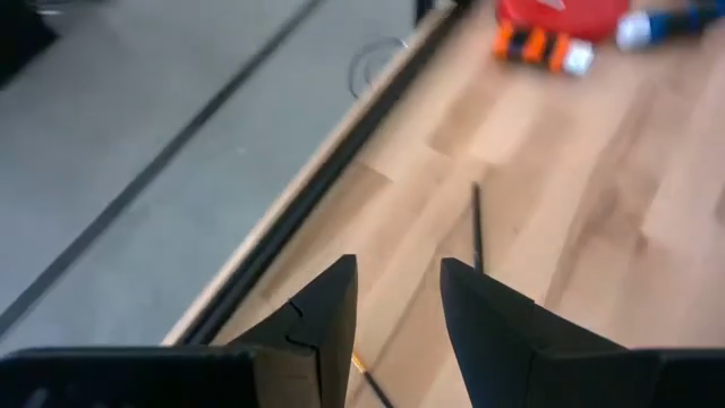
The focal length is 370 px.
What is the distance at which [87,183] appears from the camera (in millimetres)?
1521

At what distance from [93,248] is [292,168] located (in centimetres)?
81.9

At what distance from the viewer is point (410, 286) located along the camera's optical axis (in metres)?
0.336

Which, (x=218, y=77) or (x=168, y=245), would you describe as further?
(x=218, y=77)

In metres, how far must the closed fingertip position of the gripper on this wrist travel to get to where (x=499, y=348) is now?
0.043

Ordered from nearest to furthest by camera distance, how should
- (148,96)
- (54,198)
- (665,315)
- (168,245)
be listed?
1. (665,315)
2. (168,245)
3. (54,198)
4. (148,96)

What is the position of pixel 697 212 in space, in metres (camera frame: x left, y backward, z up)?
(-0.300, -0.329, -0.005)

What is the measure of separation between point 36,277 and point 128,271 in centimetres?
37.7

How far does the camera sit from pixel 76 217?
4.781 feet

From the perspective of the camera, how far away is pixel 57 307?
1304mm

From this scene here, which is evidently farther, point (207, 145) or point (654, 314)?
point (207, 145)

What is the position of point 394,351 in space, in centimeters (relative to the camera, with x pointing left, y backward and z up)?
(-2.5, -31.5, -12.4)

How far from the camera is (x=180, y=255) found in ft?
4.340

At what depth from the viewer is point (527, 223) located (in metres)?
0.346

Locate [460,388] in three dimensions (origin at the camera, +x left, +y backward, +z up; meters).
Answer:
(-0.077, -0.297, -0.147)

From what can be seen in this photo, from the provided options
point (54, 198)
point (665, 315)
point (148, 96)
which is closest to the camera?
point (665, 315)

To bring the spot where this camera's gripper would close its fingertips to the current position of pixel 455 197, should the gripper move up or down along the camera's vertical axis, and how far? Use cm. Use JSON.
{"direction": "up", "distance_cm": 2.9}

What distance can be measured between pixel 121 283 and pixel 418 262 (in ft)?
4.446

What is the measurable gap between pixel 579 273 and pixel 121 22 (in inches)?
95.52

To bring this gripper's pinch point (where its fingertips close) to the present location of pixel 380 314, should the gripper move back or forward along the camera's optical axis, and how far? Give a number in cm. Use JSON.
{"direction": "forward", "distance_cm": 22.0}

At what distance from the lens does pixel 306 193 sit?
37.6 cm

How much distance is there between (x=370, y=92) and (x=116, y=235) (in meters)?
1.392

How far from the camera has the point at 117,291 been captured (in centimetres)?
129.7

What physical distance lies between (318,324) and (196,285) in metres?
1.355

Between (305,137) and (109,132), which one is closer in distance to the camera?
(305,137)

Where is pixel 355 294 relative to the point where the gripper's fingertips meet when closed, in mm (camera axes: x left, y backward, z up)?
(13, 14, -3)

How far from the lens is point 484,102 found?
16.08 inches
